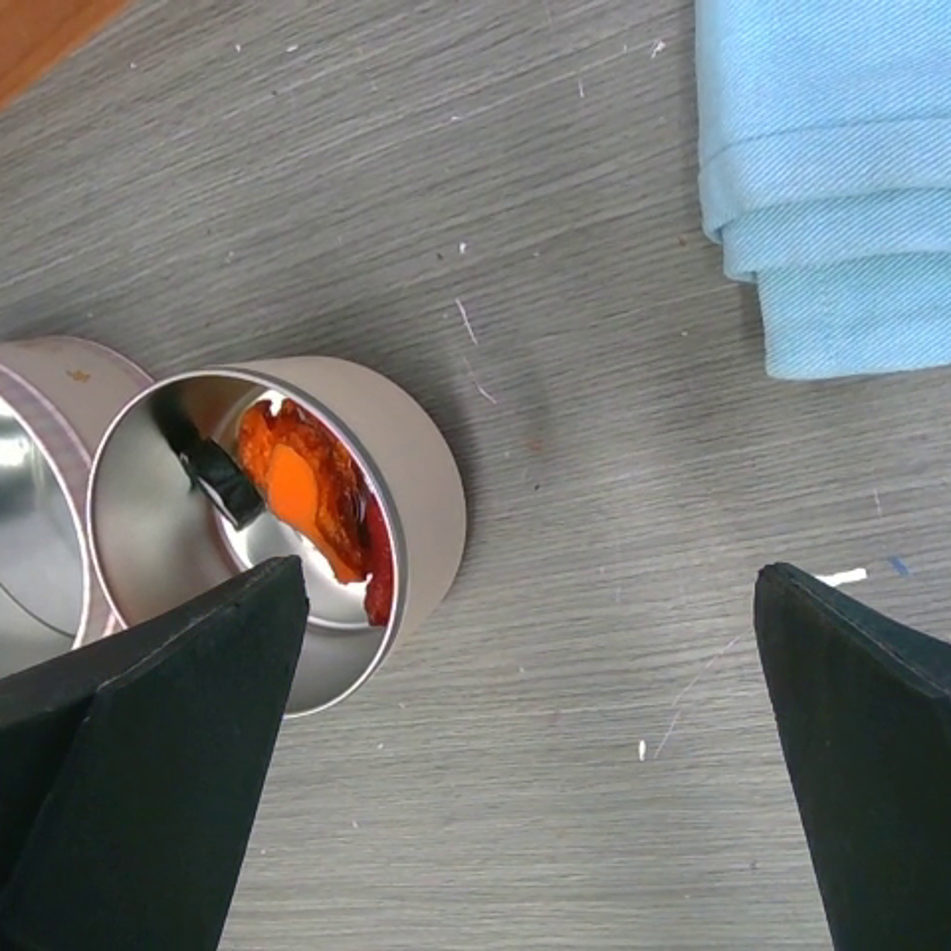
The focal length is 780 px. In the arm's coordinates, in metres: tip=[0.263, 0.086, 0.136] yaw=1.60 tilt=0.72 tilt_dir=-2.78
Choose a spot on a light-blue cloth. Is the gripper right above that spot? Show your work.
Light-blue cloth: pixel (942, 179)
Spot straight below the gripper: (635, 466)
Error right in the image ≈ 0.080 m
Error up in the image ≈ 0.082 m
Image right, in the arm's axes = (cos(yaw), sin(yaw)) = (cos(1.60), sin(1.60)) = (-0.029, 1.000)
Image up, in the arm's axes = (-sin(yaw), cos(yaw)) = (-1.000, -0.029)
Move = error right * image right + error up * image up = 0.080 * (-0.029, 1.000) + 0.082 * (-1.000, -0.029) = (-0.084, 0.078) m
Target = tip + move = (0.263, 0.086) + (-0.084, 0.078) = (0.179, 0.164) m
Length of the move = sqrt((-0.084)^2 + 0.078^2) = 0.115 m
Lined up (within 0.02 m)? 0.115 >= 0.02, so no
